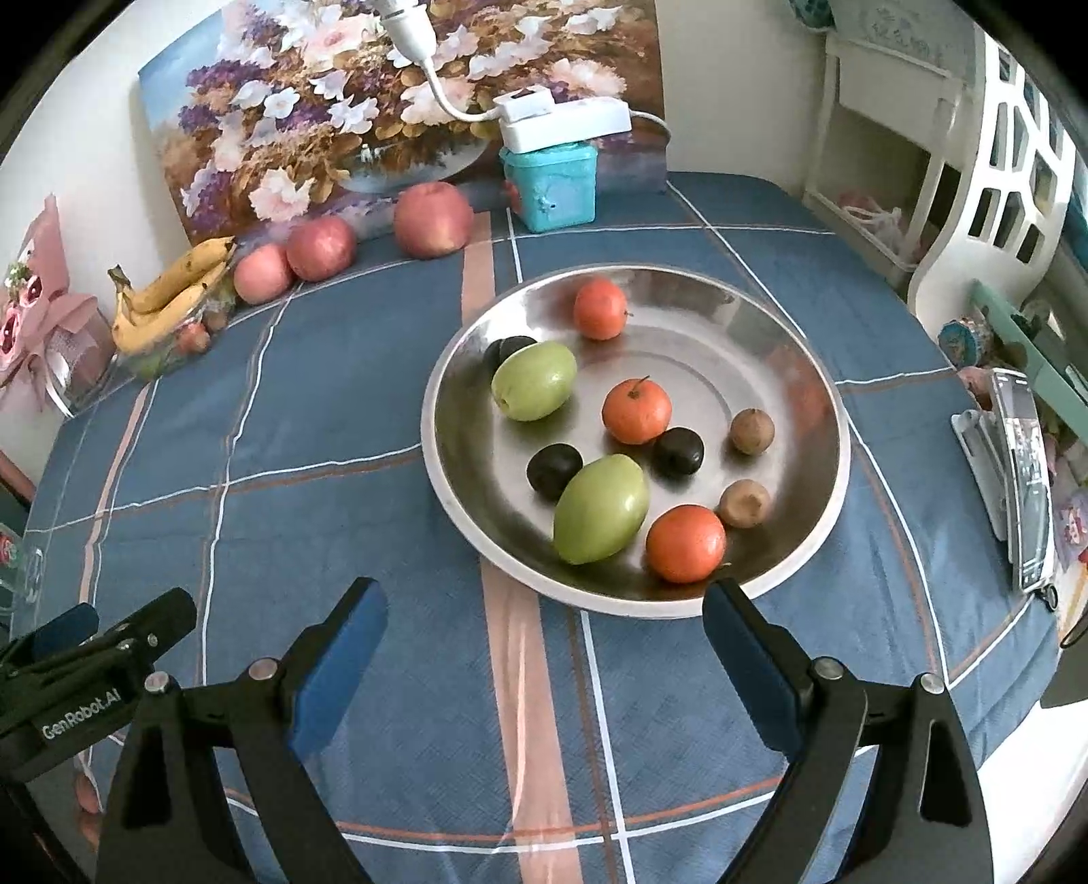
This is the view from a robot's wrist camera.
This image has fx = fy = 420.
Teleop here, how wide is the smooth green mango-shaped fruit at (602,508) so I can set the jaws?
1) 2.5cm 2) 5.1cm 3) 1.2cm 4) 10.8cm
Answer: 2)
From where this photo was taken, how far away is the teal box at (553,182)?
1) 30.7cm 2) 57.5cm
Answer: 1)
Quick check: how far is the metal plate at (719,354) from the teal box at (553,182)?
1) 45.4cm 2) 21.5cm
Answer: 2)
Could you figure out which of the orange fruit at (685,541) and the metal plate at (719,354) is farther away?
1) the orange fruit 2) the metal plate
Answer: 2)
